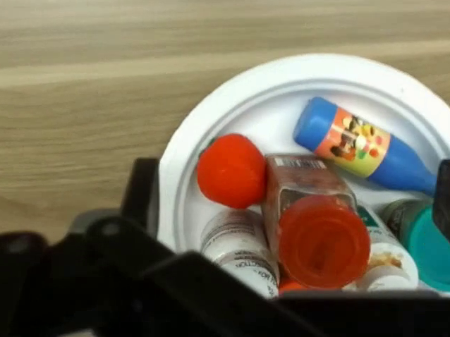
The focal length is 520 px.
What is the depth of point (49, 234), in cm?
36.1
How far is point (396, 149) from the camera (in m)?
0.308
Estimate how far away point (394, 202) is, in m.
0.338
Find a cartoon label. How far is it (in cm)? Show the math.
Location: (355, 143)
Endpoints: (329, 131), (382, 159)
Size in the image = √((382 - 329)² + (159 - 131)²) = 60 px
Physical size ≈ 3.6 cm
Distance from the camera = focal length × physical size / size in the image = 520 × 3.6 / 60 = 31.2 cm
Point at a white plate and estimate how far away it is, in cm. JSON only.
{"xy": [254, 106], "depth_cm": 33.5}
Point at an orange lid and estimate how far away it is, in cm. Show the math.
Location: (323, 238)
Endpoints: (278, 241), (369, 241)
Size in the image = 369 - 278 = 91 px
Physical size ≈ 4.2 cm
Distance from the camera = focal length × physical size / size in the image = 520 × 4.2 / 91 = 24.0 cm
